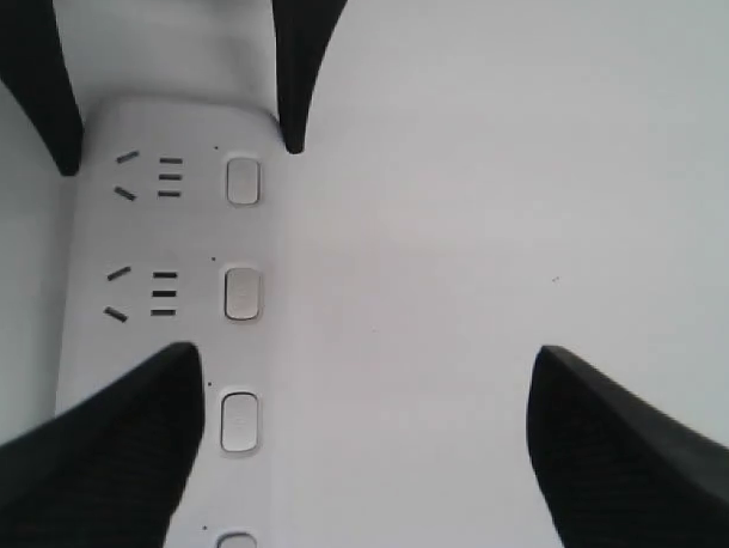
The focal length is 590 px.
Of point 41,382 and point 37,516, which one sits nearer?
point 37,516

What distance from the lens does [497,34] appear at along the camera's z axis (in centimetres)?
28.7

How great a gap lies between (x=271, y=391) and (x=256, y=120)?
10.2cm

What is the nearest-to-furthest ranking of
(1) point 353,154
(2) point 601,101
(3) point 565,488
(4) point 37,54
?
(3) point 565,488 < (4) point 37,54 < (1) point 353,154 < (2) point 601,101

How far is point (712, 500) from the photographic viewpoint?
0.215 feet

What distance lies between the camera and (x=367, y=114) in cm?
26.0

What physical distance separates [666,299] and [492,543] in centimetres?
13.2

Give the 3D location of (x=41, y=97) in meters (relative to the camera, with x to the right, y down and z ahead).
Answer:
(-0.103, -0.056, 0.187)

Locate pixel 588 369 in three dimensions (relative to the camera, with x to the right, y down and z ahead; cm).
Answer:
(4.0, 1.7, 10.8)

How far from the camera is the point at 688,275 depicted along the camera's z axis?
0.274m

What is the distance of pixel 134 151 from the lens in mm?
211

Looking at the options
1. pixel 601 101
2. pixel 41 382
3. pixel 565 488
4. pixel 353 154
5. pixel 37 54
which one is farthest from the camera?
pixel 601 101

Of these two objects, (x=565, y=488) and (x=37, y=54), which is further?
(x=37, y=54)

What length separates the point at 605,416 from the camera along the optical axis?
0.297 feet

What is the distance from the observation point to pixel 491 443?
0.236m

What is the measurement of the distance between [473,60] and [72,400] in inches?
8.74

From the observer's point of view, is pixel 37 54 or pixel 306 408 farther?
pixel 306 408

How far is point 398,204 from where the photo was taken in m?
0.253

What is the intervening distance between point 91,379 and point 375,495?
4.25 inches

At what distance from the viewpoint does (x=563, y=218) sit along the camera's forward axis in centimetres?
26.8

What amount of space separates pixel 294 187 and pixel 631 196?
0.520 ft

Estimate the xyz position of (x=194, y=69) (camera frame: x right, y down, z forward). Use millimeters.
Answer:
(-72, -87, 248)

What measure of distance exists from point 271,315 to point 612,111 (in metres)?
0.198
